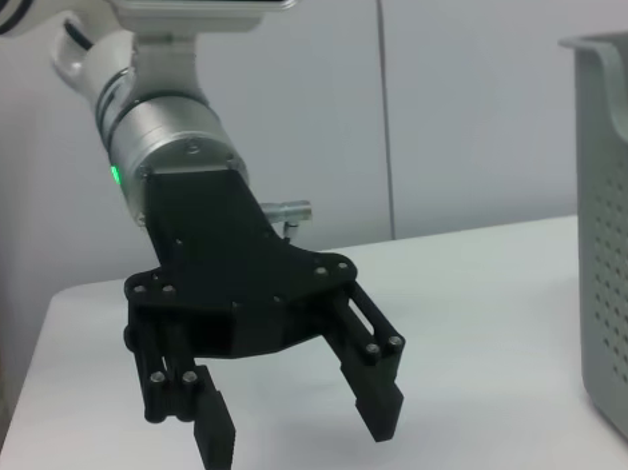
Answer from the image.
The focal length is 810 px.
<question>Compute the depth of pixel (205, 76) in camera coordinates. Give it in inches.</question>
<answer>29.2 in, roughly.</answer>
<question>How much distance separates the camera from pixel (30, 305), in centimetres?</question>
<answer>Roughly 77.3 cm.</answer>
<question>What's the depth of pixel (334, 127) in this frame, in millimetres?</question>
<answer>777 mm.</answer>
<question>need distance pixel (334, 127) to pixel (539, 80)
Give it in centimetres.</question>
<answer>About 20.4 cm.</answer>
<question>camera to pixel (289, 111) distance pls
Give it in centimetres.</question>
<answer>The camera is 76.5 cm from pixel (289, 111).</answer>
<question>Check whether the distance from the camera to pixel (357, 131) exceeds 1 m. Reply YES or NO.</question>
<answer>NO</answer>
